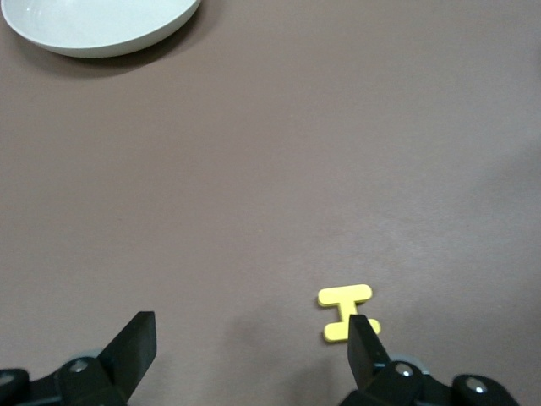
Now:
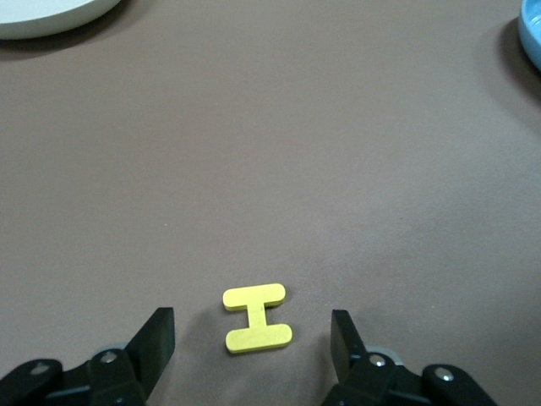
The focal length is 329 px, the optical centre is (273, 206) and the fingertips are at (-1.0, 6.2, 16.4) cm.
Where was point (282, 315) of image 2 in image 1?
[367, 311]
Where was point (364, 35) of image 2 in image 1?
[426, 42]
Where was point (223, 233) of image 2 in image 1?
[310, 239]
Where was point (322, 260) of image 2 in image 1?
[399, 263]
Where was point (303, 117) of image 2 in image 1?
[373, 128]
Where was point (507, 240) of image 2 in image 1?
out of view
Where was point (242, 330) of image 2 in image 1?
[337, 324]
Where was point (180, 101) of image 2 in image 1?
[256, 115]
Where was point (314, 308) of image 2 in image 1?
[394, 305]
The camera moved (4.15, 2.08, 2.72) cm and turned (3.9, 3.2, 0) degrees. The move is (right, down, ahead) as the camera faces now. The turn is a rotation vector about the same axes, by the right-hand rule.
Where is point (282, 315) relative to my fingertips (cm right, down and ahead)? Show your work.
Match in image 1: (367, 311)
Lens distortion: small
Corrected for the turn = (367, 311) rotated by (-3.9, -3.2, 0) degrees = (349, 335)
Disparity in x = 349 - 282 = 67 px
Pixels from centre = 349 - 273 = 76 px
Depth = (focal length × move right - pixels from centre × move ahead) / disparity = (329 × 4.15 - 76 × 2.72) / 67 = (1365.35 - 206.72) / 67 = 1158.63 / 67 = 17.3 cm
Right of the camera = (x - centre x) × depth / focal length = (282 - 273) × 17.3 / 329 = 0.5 cm
Down from the camera = (y - centre y) × depth / focal length = (315 - 206) × 17.3 / 329 = 5.7 cm
From the fingertips = (right, down, depth) - fingertips = (0.5, 5.7, 17.3) - (-1.0, 6.2, 16.4) = (1.5, -0.5, 0.9) cm
Between the fingers? maybe
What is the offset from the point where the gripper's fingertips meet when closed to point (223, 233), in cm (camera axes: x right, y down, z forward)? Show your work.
Match in image 1: (310, 239)
Lens distortion: small
Corrected for the turn = (310, 239) rotated by (-3.9, -3.2, 0) degrees = (292, 262)
Disparity in x = 292 - 223 = 69 px
Pixels from centre = 292 - 273 = 19 px
Depth = (focal length × move right - pixels from centre × move ahead) / disparity = (329 × 4.15 - 19 × 2.72) / 69 = (1365.35 - 51.68) / 69 = 1313.67 / 69 = 19.0 cm
Right of the camera = (x - centre x) × depth / focal length = (223 - 273) × 19.0 / 329 = -2.9 cm
Down from the camera = (y - centre y) × depth / focal length = (233 - 206) × 19.0 / 329 = 1.6 cm
From the fingertips = (right, down, depth) - fingertips = (-2.9, 1.6, 19.0) - (-1.0, 6.2, 16.4) = (-1.9, -4.6, 2.6) cm
Between the fingers? no
